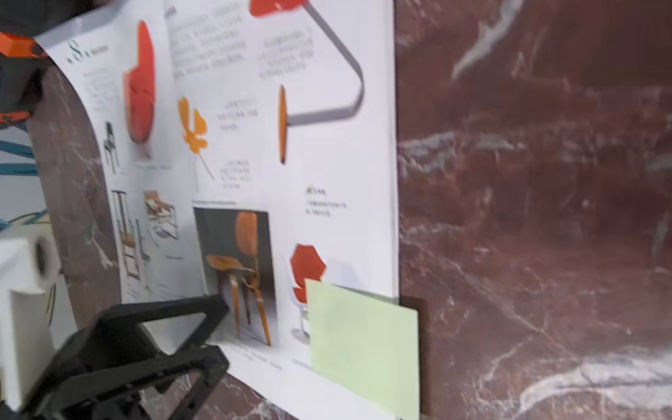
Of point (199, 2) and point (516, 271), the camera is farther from point (199, 2).
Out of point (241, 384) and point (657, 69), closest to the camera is point (657, 69).
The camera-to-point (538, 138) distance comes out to 5.7 in.
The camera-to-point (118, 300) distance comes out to 19.5 in.
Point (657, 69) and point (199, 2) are 9.4 in apart.
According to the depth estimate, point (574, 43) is 5.3 in from the camera.
